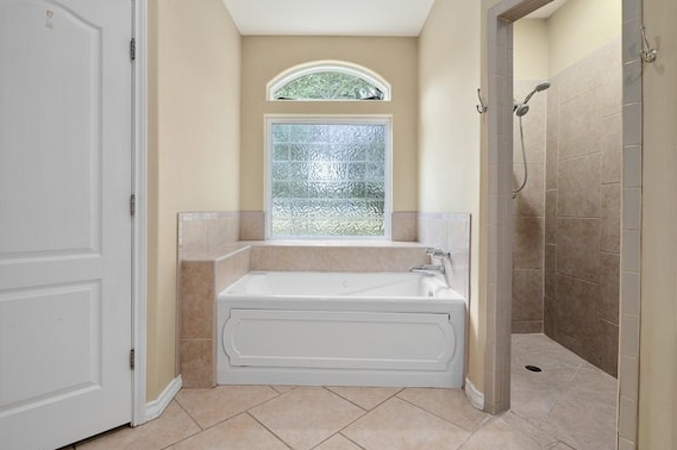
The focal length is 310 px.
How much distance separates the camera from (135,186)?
148 centimetres

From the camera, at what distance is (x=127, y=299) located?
1504 mm

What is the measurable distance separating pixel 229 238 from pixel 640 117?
8.41 feet

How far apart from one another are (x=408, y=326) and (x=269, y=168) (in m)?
1.96

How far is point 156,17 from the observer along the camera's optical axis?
152 centimetres

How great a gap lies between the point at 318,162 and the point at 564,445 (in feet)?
8.44

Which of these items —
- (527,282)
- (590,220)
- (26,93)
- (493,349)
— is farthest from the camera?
(527,282)

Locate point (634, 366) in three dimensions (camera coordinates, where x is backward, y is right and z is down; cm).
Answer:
(-106, 100, 47)

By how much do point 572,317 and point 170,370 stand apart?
2.75 meters

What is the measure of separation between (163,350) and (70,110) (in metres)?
1.24

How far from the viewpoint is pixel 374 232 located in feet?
9.93

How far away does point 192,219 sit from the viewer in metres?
1.93

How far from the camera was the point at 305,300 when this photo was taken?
185 cm

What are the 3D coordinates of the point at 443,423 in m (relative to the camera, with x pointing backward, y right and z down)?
(-1.54, 0.51, 0.97)

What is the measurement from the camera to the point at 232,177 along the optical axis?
8.87ft

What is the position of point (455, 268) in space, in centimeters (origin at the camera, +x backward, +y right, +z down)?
(-199, 75, 28)

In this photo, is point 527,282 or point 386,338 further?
point 527,282

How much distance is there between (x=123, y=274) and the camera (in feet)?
4.87

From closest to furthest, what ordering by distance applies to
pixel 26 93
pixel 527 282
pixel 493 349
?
pixel 26 93 < pixel 493 349 < pixel 527 282

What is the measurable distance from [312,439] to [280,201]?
204 centimetres

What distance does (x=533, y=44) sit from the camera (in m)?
2.50

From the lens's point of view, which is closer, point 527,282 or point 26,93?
point 26,93

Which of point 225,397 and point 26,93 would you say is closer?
point 26,93
